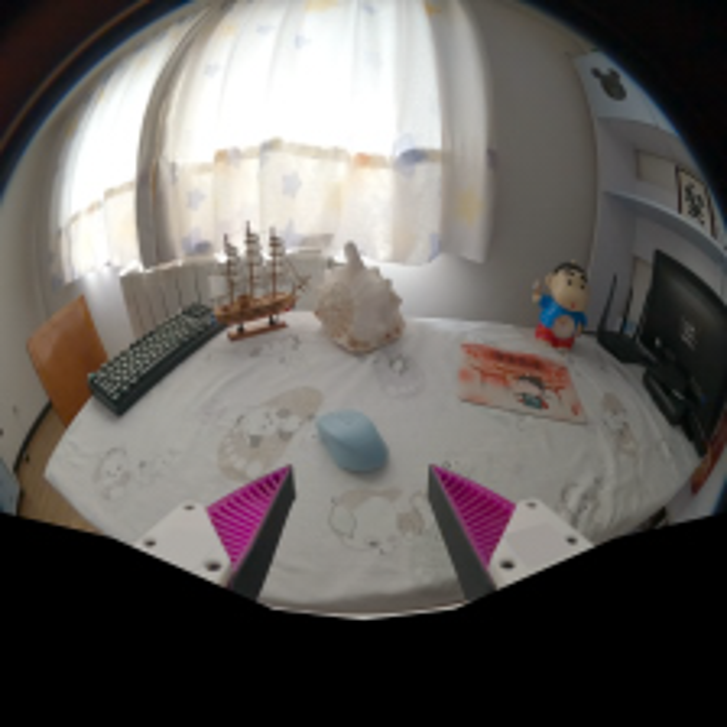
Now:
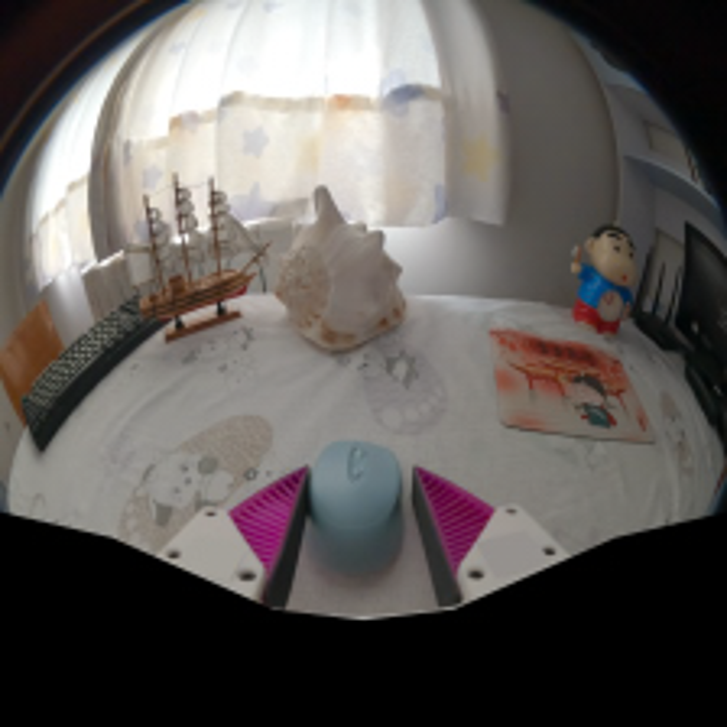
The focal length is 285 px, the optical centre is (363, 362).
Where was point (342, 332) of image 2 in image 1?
[361, 341]
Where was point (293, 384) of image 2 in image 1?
[332, 371]
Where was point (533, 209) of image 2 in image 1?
[512, 246]
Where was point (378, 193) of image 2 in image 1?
[387, 237]
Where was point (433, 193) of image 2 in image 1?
[428, 239]
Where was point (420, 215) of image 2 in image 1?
[418, 257]
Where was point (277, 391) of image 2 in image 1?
[322, 374]
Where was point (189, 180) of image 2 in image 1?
[234, 209]
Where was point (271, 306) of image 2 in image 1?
[309, 321]
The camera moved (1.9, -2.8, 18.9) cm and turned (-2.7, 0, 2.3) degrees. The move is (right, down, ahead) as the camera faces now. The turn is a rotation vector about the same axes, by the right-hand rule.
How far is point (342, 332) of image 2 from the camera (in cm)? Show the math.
Same point in image 1: (361, 341)
Lens distortion: small
Without the rotation = (361, 341) rotated by (2.7, 0, -2.3) degrees = (360, 328)
Disparity in x = 360 - 342 = 18 px
Pixels from centre = 360 - 363 = -3 px
Depth = (focal length · move right - pixels from centre · move ahead) / disparity = (285 · 1.9 - (-3) · 18.9) / 18 = (541.5 - (-56.7)) / 18 = 598.2 / 18 = 33.2 cm
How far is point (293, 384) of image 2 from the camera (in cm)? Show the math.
Same point in image 1: (332, 371)
Lens distortion: small
Without the rotation = (332, 371) rotated by (2.7, 0, -2.3) degrees = (332, 359)
Disparity in x = 332 - 293 = 39 px
Pixels from centre = 332 - 363 = -31 px
Depth = (focal length · move right - pixels from centre · move ahead) / disparity = (285 · 1.9 - (-31) · 18.9) / 39 = (541.5 - (-585.9)) / 39 = 1127.4 / 39 = 28.9 cm
